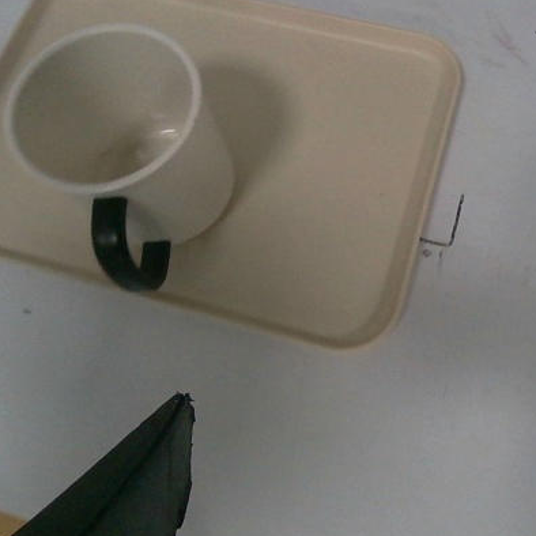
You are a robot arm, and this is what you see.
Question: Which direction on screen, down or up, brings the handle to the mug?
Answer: Up.

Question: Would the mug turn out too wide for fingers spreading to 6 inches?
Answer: No.

